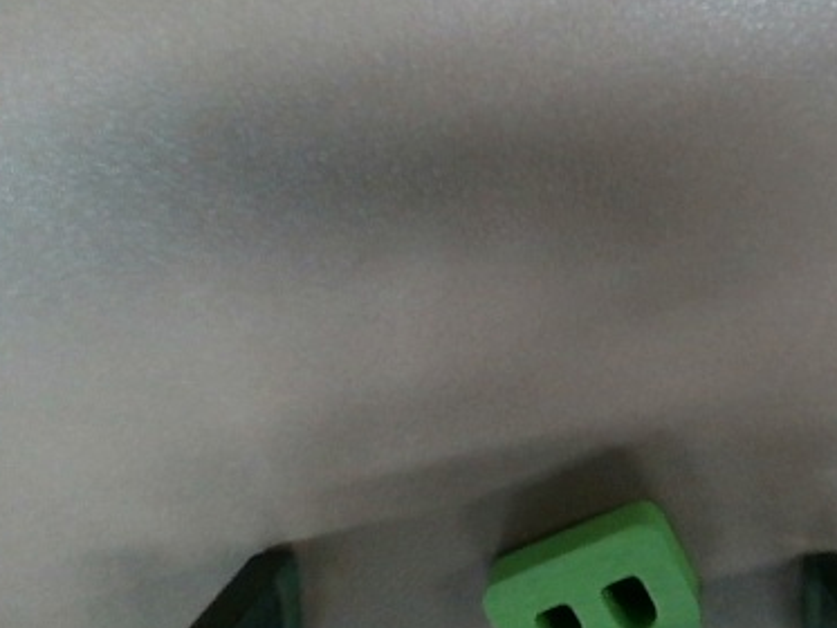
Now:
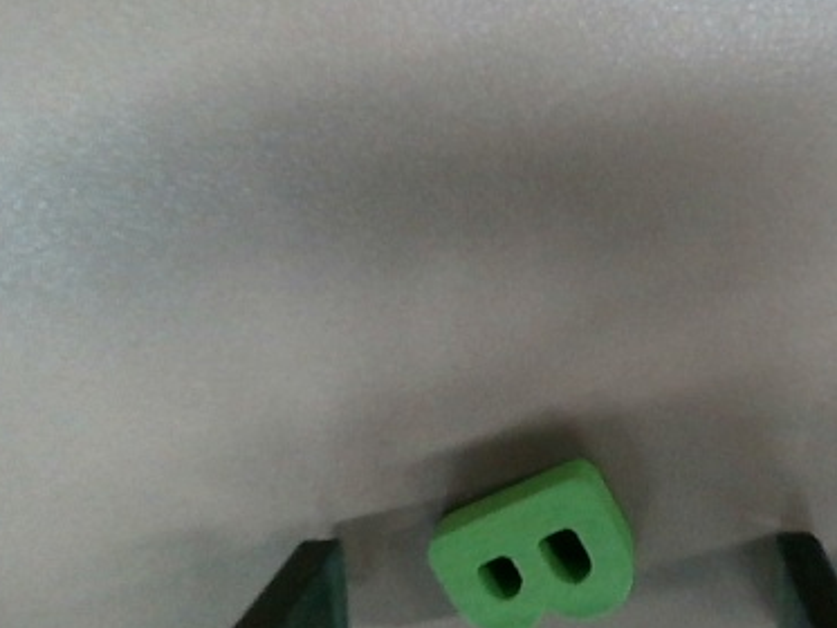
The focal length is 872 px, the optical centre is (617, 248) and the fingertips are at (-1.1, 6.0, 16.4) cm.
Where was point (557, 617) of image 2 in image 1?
out of view
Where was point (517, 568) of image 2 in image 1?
[577, 617]
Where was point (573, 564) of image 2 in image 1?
[637, 613]
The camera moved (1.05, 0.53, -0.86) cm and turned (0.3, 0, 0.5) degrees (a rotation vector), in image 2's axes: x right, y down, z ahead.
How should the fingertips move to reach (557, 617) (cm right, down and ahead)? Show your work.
Same point in image 1: out of view, so can't triangulate
Depth ~ 15.0 cm
Right of the camera = (x - centre x) * depth / focal length = (557 - 617) * 15.0 / 872 = -1.0 cm
Down from the camera = (y - centre y) * depth / focal length = (617 - 248) * 15.0 / 872 = 6.3 cm
From the fingertips = (right, down, depth) - fingertips = (-1.0, 6.3, 15.0) - (-1.1, 6.0, 16.4) = (0.1, 0.3, -1.4) cm
Between the fingers? yes
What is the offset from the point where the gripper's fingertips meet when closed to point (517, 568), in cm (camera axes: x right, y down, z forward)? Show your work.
Same point in image 1: (577, 617)
Lens distortion: small
With the camera's turn undone = (577, 617) rotated by (-0.3, 0, -0.5) degrees = (580, 623)
Disparity in x = 580 - 517 = 63 px
Pixels from centre = 580 - 617 = -37 px
Depth = (focal length * move right - pixels from centre * move ahead) / disparity = (872 * 1.05 - (-37) * (-0.86)) / 63 = (915.6 - 31.82) / 63 = 883.78 / 63 = 14.0 cm
Right of the camera = (x - centre x) * depth / focal length = (517 - 617) * 14.0 / 872 = -1.6 cm
Down from the camera = (y - centre y) * depth / focal length = (568 - 248) * 14.0 / 872 = 5.1 cm
From the fingertips = (right, down, depth) - fingertips = (-1.6, 5.1, 14.0) - (-1.1, 6.0, 16.4) = (-0.5, -0.9, -2.4) cm
Between the fingers? maybe
